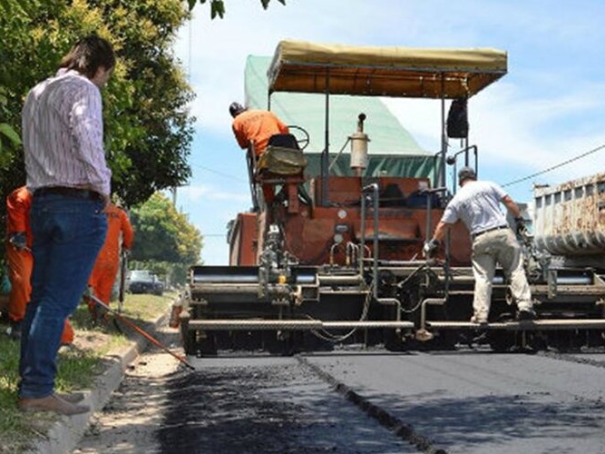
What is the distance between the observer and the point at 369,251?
927 cm

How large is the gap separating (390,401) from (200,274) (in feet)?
10.6

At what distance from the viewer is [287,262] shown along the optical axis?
28.6 feet

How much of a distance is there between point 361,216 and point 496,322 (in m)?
1.66

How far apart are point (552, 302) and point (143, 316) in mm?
11148

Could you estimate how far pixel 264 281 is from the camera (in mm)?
8335

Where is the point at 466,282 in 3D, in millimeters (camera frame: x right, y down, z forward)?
(1600, 544, 9096)

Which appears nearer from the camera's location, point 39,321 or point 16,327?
point 39,321

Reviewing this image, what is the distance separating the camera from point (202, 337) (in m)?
8.32

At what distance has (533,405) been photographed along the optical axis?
5502mm

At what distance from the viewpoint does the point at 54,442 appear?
14.0 ft

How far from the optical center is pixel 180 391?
6.98m

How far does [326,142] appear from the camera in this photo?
964 centimetres

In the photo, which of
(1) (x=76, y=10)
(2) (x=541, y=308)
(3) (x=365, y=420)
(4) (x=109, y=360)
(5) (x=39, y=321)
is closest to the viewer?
(5) (x=39, y=321)

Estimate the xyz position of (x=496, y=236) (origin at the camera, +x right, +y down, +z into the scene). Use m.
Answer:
(1.85, 0.09, 8.89)

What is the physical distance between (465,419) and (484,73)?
5377mm

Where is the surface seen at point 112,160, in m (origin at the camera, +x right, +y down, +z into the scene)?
(-1.83, -0.64, 8.95)

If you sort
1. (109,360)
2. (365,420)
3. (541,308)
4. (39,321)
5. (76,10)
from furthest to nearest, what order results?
(76,10) → (541,308) → (109,360) → (365,420) → (39,321)

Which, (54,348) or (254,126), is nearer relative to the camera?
(54,348)

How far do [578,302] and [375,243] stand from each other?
2264 mm

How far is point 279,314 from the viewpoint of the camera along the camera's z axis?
8515 millimetres

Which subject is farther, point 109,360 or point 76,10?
point 76,10

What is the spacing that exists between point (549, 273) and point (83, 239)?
231 inches
